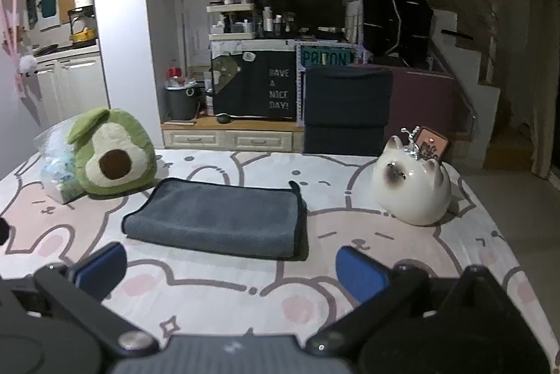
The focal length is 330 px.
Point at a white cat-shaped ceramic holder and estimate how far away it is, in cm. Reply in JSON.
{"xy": [412, 188], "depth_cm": 49.0}
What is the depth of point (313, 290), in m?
0.417
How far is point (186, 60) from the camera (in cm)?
259.4
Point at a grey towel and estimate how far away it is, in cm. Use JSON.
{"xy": [221, 219], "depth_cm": 55.1}
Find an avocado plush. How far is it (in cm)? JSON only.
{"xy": [114, 154], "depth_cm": 63.3}
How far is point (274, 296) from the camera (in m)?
0.415
